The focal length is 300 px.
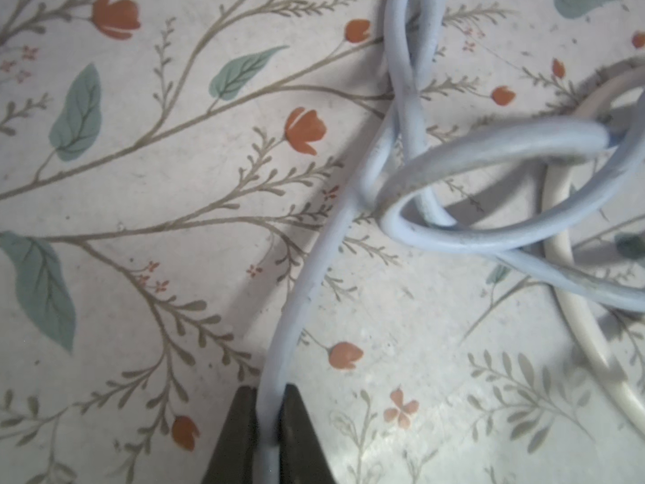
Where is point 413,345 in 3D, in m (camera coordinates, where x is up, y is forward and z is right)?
(-0.032, 0.107, 0.029)

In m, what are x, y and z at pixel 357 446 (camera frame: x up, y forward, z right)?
(-0.061, 0.101, 0.010)

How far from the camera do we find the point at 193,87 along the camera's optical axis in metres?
0.09

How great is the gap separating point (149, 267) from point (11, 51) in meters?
0.08

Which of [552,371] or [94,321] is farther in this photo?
[552,371]

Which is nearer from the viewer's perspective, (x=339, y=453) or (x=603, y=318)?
(x=339, y=453)

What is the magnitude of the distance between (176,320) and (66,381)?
0.119 ft

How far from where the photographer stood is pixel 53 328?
0.08 m

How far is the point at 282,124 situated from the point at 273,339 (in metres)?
0.07

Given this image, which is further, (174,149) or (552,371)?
(552,371)

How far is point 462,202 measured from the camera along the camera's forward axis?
0.371ft

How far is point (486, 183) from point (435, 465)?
9.0 cm

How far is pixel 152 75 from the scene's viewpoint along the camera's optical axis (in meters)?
0.09

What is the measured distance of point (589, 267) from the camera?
4.85 inches

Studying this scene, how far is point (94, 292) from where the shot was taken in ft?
0.27

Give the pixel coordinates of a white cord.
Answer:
(556, 243)

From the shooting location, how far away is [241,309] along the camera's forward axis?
0.09 metres

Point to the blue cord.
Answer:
(311, 280)

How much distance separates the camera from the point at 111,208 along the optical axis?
85 mm
